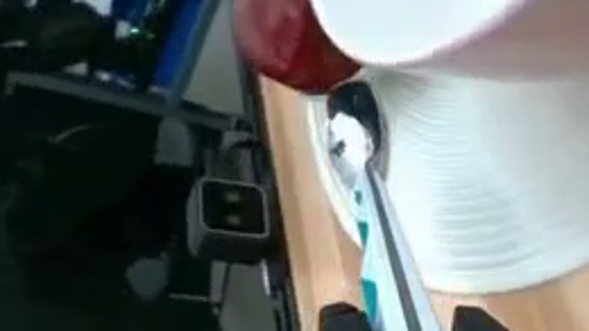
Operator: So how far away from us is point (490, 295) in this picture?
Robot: 27.4 cm
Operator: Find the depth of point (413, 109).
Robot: 35.4 cm
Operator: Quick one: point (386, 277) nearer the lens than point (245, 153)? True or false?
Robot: true
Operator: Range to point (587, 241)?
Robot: 23.4 cm
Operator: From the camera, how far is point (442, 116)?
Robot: 32.7 cm
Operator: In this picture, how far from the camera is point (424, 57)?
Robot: 17.4 cm
